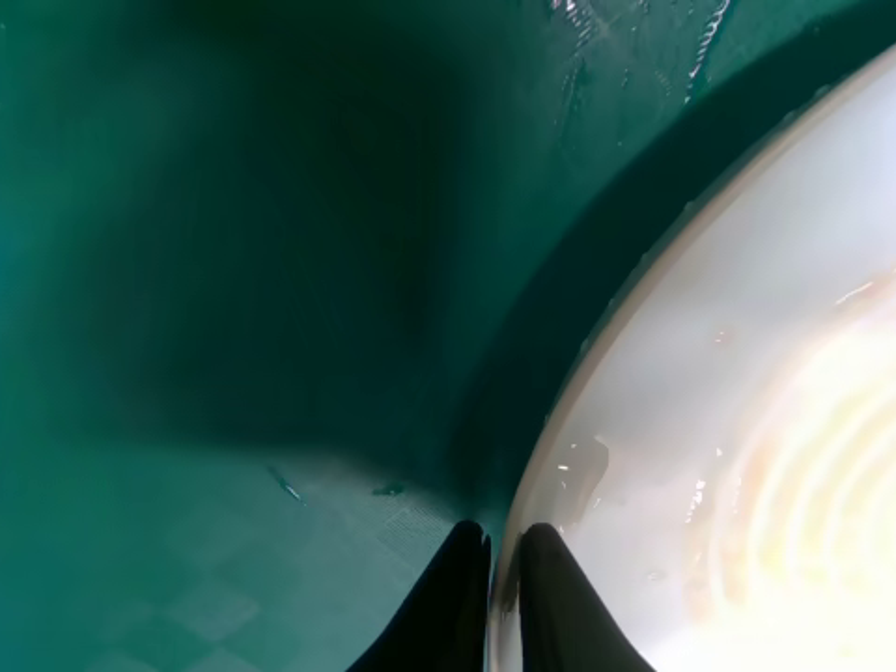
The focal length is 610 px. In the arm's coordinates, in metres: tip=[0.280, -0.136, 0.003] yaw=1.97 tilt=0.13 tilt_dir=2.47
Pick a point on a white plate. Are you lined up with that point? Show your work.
White plate: at (820, 437)
Going straight down, the gripper lands at: (494, 526)
Offset right in the picture ≈ 0.053 m
Offset up in the picture ≈ 0.016 m
Picture right, in the arm's axes = (cos(yaw), sin(yaw)) = (cos(1.97), sin(1.97)) = (-0.389, 0.921)
Picture up, in the arm's axes = (-sin(yaw), cos(yaw)) = (-0.921, -0.389)
Move = offset right × picture right + offset up × picture up = 0.053 × (-0.389, 0.921) + 0.016 × (-0.921, -0.389) = (-0.035, 0.043) m
Target = tip + move = (0.280, -0.136) + (-0.035, 0.043) = (0.245, -0.093) m
Length of the move = √((-0.035)² + 0.043²) = 0.055 m
Lined up (within 0.02 m)? 0.055 ≥ 0.02, so no
